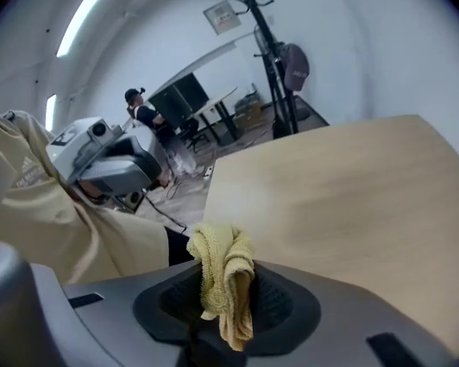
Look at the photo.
- Who is nearer to the camera, pixel column 321, row 100 or pixel column 250, row 136?
1. pixel column 250, row 136
2. pixel column 321, row 100
- 2.
- What distance is pixel column 250, row 88 from the camera at?
1. 477 cm
2. 833 cm
3. 273 cm
- 3.
- I'd like the distance from the camera to pixel column 265, row 108.
1. 610 cm
2. 295 cm
- 2.
- please estimate depth for pixel column 272, row 79
1. 30 cm
2. 79 cm
3. 48 cm
- 2.
- How far is pixel column 266, row 136 away from pixel column 265, row 108?
1. 221 cm
2. 612 cm
3. 133 cm
4. 368 cm
- 3.
- What is the distance between the camera and pixel column 318, row 223?
1. 26 cm
2. 13 cm
- 1.
- If I'm looking through this camera, how far away is pixel column 266, row 136?
1. 48 cm
2. 217 cm
3. 102 cm
- 2.
- Pixel column 250, row 136 to pixel column 272, row 79, how far?
1. 322 cm
2. 161 cm
- 2.
